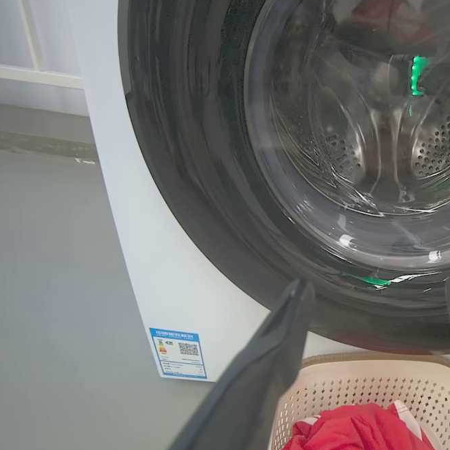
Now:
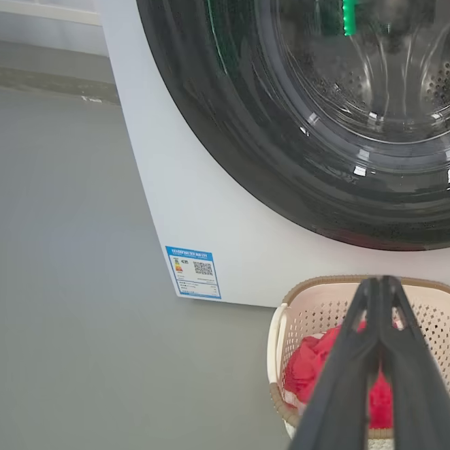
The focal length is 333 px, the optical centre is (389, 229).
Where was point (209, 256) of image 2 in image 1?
[195, 337]
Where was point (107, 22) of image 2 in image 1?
[98, 114]
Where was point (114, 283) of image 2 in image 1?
[94, 362]
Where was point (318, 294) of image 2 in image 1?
[310, 374]
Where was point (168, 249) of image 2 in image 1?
[152, 331]
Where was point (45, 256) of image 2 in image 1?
[23, 333]
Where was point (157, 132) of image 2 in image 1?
[145, 217]
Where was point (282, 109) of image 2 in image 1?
[274, 194]
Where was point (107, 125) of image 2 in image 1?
[97, 188]
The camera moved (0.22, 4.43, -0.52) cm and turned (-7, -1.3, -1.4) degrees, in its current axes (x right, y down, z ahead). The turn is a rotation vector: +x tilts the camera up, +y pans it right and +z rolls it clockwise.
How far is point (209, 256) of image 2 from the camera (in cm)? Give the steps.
Match in image 1: (195, 337)
Lens distortion: small
With the camera's turn undone = (195, 337) rotated by (7, 1.3, 1.4) degrees = (209, 288)
Disparity in y = 288 - 256 = 32 px
Pixels from centre = 288 - 229 = 59 px
Depth = (focal length * move down - pixels from centre * move ahead) / disparity = (333 * 4.43 - 59 * (-0.52)) / 32 = (1475.19 - (-30.68)) / 32 = 1505.87 / 32 = 47.1 cm
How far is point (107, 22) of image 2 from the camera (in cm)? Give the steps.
Match in image 1: (98, 114)
Lens distortion: too large to triangulate
Depth: about 28.8 cm
